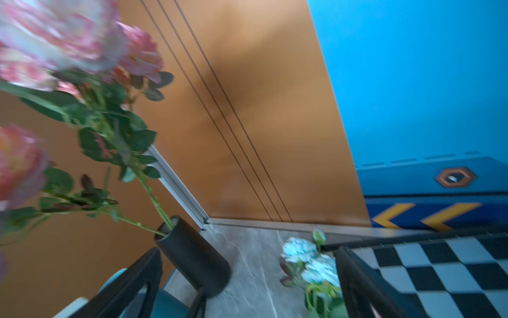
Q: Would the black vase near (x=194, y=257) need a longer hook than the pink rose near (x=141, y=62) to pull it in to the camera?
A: yes
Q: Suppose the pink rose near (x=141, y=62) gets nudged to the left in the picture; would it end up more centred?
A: no
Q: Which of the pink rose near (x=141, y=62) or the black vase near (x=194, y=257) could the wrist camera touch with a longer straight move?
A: the black vase
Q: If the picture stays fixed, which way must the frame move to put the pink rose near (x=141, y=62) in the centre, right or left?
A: left
